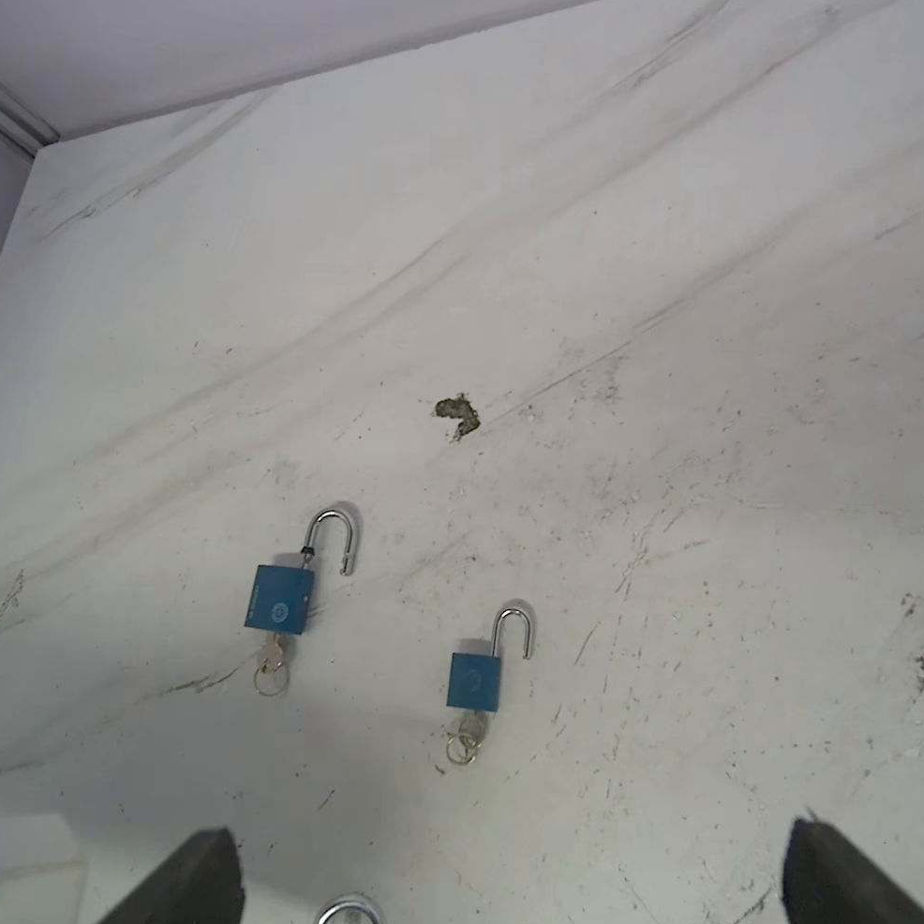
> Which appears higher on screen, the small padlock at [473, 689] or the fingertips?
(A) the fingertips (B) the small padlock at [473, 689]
B
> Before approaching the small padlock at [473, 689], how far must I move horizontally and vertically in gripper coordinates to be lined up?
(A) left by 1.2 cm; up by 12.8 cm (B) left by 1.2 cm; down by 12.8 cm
B
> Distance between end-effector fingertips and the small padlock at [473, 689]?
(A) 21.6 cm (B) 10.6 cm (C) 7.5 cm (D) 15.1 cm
A
